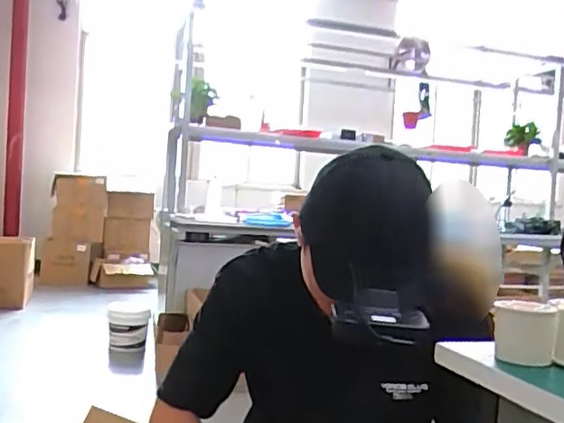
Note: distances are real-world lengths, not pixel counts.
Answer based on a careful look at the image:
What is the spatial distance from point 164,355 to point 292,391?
182.5cm

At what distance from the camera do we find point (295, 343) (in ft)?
3.111

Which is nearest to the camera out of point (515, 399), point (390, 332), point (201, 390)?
point (515, 399)

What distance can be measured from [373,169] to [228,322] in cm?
35.9

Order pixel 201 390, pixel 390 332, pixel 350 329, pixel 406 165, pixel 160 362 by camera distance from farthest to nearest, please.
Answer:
1. pixel 160 362
2. pixel 201 390
3. pixel 350 329
4. pixel 406 165
5. pixel 390 332

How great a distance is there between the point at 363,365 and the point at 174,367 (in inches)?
12.57

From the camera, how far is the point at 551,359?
56.3 centimetres

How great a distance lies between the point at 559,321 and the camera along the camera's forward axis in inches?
22.07

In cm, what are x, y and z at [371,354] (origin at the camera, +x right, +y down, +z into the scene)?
(14.5, 23.2, 95.1)

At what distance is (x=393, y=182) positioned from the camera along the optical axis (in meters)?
0.800

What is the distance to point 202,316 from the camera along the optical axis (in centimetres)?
94.5

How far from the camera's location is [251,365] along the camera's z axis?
0.984 meters

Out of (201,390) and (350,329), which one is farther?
(201,390)

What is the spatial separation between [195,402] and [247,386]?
0.098m

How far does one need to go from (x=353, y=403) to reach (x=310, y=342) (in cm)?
15.4

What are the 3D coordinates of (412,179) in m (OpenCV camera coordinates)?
(0.181, -0.044, 0.815)

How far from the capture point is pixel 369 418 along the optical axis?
3.316ft

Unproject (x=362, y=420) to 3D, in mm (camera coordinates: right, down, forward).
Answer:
(140, 362, 1016)

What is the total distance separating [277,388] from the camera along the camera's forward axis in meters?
1.004

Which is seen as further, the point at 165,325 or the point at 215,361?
the point at 165,325

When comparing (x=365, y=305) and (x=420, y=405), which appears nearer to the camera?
(x=365, y=305)

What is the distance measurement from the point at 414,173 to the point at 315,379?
0.399 meters

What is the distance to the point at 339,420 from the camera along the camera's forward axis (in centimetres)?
102.2
